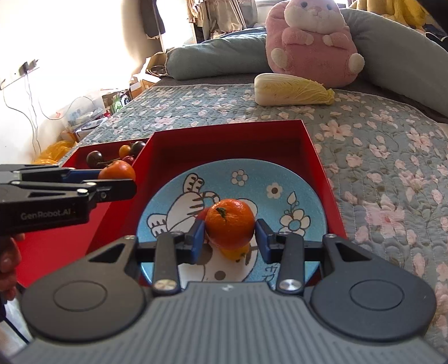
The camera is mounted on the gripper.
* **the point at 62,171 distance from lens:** 6.2 inches.
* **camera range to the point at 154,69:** 73.3 inches.
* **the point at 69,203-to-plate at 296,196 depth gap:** 5.4 inches.
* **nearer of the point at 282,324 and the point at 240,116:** The point at 282,324.
